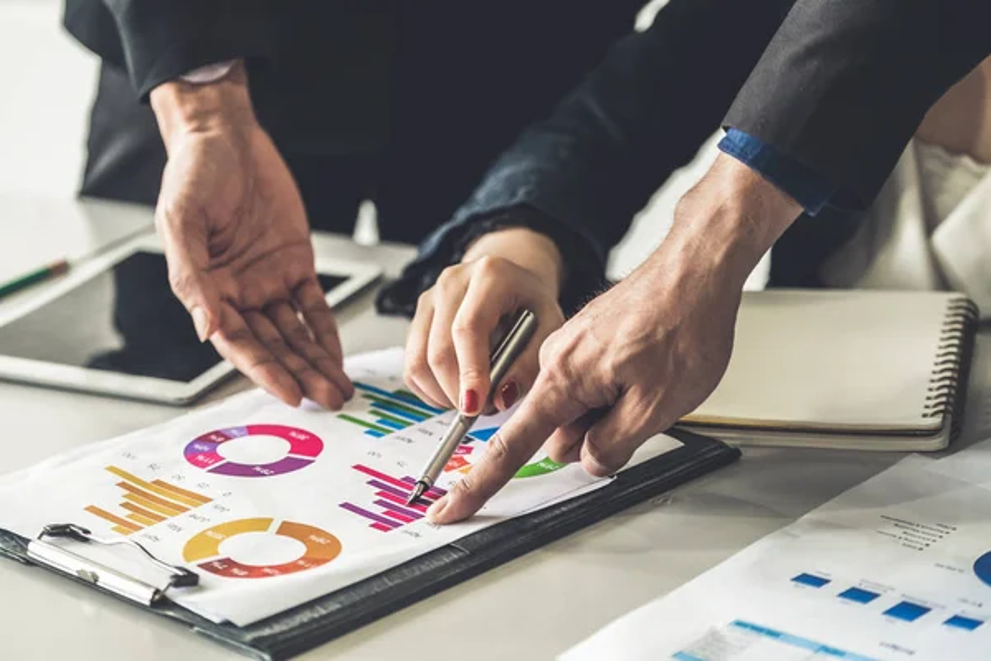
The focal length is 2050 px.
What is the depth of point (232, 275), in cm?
141.7
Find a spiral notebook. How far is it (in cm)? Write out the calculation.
Pixel: (844, 372)
Edges: (682, 422), (970, 356)
Size in pixels = √((970 - 682)² + (422 - 356)²) = 295 px
Physical size ≈ 18.6 cm
Distance = focal length × physical size / size in pixels = 2050 × 18.6 / 295 = 129.3 cm
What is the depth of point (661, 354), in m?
1.13
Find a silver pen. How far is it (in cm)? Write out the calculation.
Pixel: (468, 420)
Edges: (408, 504), (532, 313)
Size in pixels = √((532 - 408)² + (504 - 313)²) = 228 px
Physical size ≈ 13.9 cm
Distance = focal length × physical size / size in pixels = 2050 × 13.9 / 228 = 125.0 cm
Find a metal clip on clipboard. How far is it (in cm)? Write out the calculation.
Pixel: (101, 570)
Edges: (30, 541), (197, 584)
Size in pixels = √((197 - 30)² + (584 - 541)²) = 172 px
Physical size ≈ 8.9 cm
Distance = focal length × physical size / size in pixels = 2050 × 8.9 / 172 = 106.1 cm
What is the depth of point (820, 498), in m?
1.17
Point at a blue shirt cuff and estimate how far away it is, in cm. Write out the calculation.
Pixel: (780, 171)
Edges: (725, 136), (828, 202)
Size in pixels = √((828 - 725)² + (202 - 136)²) = 122 px
Physical size ≈ 6.7 cm
Distance = focal length × physical size / size in pixels = 2050 × 6.7 / 122 = 112.6 cm
